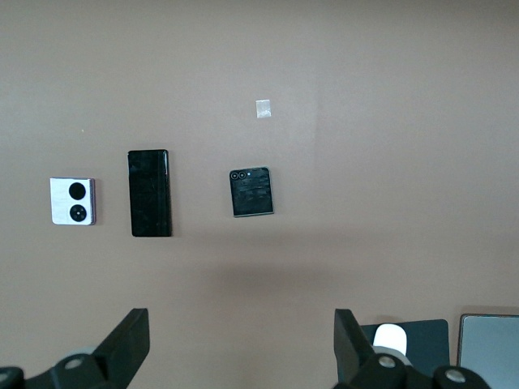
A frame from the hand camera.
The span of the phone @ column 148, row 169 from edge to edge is 2.9 in.
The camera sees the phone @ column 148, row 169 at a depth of 21.8 in.
